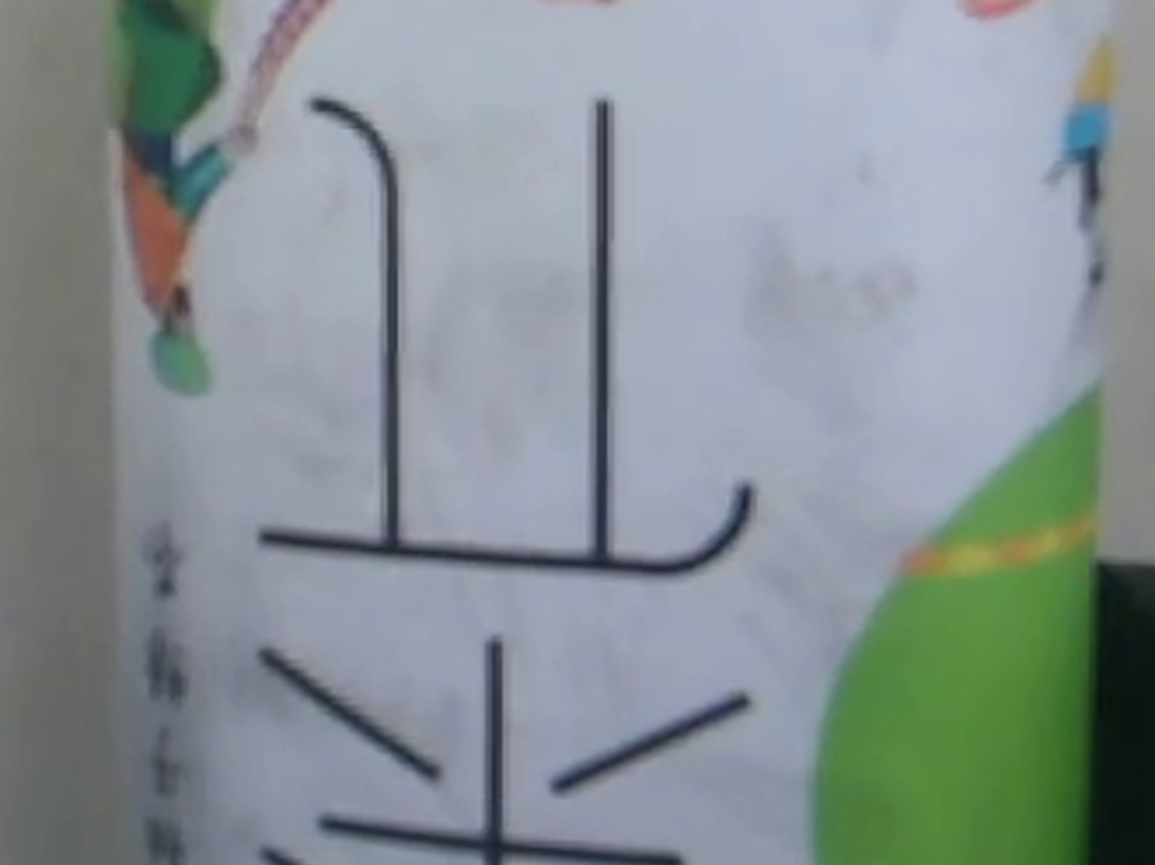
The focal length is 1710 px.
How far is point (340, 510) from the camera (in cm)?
9.6
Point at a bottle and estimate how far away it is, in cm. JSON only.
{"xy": [615, 336], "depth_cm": 9.1}
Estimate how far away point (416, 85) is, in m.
0.092
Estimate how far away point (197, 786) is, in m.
0.101
